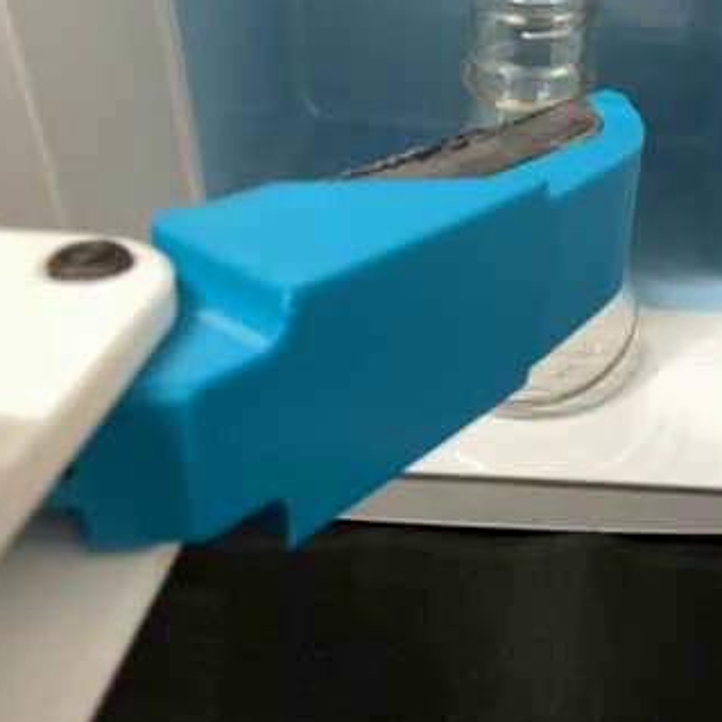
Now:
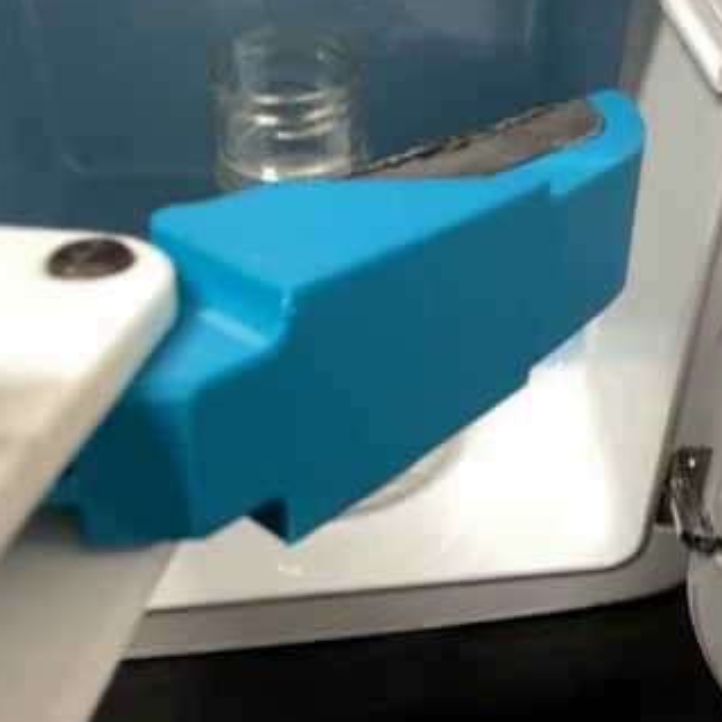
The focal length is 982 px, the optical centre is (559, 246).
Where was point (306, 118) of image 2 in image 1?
[549, 21]
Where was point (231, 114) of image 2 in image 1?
[484, 13]
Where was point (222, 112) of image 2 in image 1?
[476, 12]
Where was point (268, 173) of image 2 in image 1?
[510, 73]
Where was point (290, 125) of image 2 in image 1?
[534, 26]
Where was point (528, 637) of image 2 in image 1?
[698, 554]
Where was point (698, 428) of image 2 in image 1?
out of view
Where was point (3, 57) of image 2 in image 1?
[269, 0]
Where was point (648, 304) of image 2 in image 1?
out of view
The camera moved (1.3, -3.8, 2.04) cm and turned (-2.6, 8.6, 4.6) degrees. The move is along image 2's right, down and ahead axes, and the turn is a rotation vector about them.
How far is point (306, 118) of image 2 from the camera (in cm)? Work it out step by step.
Match in image 1: (549, 21)
Lens distortion: small
Corrected for the turn = (549, 21) rotated by (2.6, -8.6, -4.6) degrees = (379, -22)
Disparity in y = -22 - 118 = -140 px
Pixels from centre = -22 - 246 = -268 px
Depth = (focal length * move down - pixels from centre * move ahead) / disparity = (982 * (-3.8) - (-268) * 2.04) / (-140) = (-3731.6 - (-546.72)) / (-140) = -3184.88 / (-140) = 22.7 cm
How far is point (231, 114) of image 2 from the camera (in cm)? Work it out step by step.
Match in image 1: (484, 13)
Lens distortion: small
Corrected for the turn = (484, 13) rotated by (2.6, -8.6, -4.6) degrees = (310, -28)
Disparity in y = -28 - 114 = -142 px
Pixels from centre = -28 - 246 = -274 px
Depth = (focal length * move down - pixels from centre * move ahead) / disparity = (982 * (-3.8) - (-274) * 2.04) / (-142) = (-3731.6 - (-558.96)) / (-142) = -3172.64 / (-142) = 22.3 cm
